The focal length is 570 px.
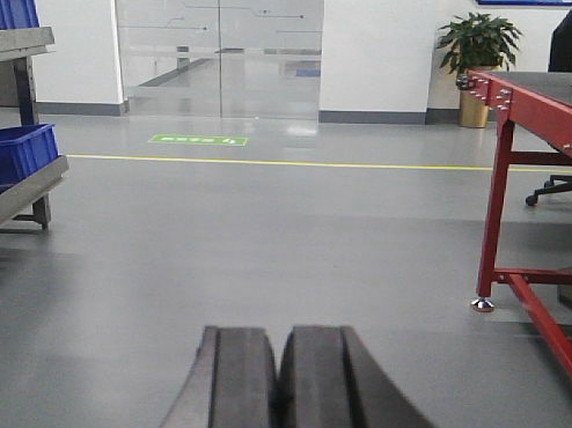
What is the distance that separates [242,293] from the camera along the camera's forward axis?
6.856ft

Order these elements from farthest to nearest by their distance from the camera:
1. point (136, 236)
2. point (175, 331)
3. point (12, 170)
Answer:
1. point (136, 236)
2. point (12, 170)
3. point (175, 331)

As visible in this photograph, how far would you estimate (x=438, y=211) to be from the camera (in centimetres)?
291.8

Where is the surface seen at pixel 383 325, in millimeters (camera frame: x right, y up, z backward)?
(324, -370, -1888)

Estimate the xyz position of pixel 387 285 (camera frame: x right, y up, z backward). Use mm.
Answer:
(383, -269, -2154)

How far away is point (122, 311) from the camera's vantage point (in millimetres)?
1962

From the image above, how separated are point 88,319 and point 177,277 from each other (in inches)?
15.54

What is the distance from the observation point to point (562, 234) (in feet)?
8.65

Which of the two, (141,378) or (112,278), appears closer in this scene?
(141,378)

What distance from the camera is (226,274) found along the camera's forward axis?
7.303ft

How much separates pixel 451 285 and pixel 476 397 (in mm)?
653

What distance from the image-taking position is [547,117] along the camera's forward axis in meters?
1.47

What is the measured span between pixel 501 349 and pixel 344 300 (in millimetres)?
542

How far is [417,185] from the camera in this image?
3303mm

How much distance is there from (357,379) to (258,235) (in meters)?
2.51

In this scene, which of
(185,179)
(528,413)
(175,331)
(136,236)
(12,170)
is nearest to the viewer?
(528,413)

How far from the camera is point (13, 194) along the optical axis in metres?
2.02

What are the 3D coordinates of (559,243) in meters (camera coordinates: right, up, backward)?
(1.205, -0.130, -2.539)

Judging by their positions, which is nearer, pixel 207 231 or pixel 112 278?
pixel 112 278

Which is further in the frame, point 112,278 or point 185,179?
point 185,179

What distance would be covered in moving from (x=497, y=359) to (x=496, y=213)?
0.48 metres

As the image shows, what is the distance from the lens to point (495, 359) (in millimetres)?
1713

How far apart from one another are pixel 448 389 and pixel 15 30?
1.88 metres
